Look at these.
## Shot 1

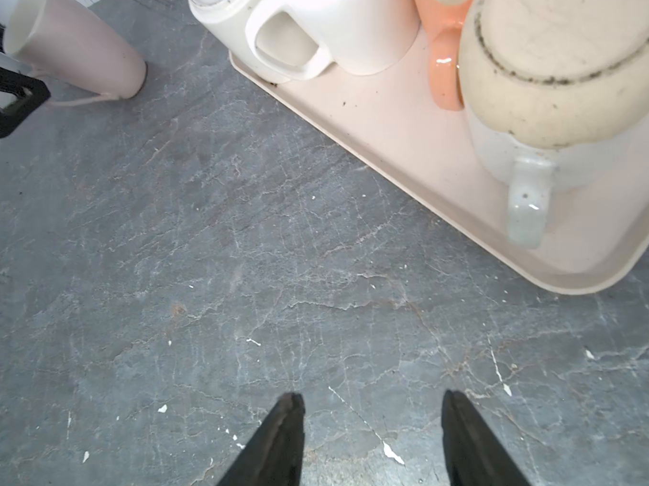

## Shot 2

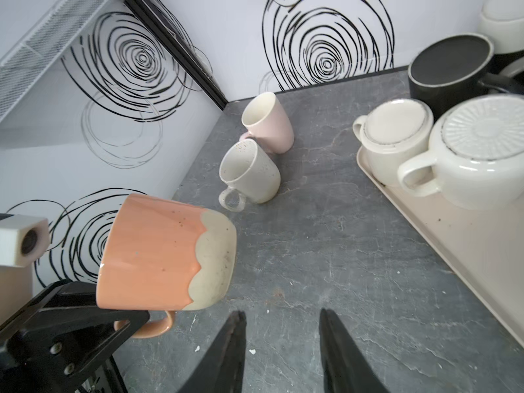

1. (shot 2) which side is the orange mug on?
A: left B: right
A
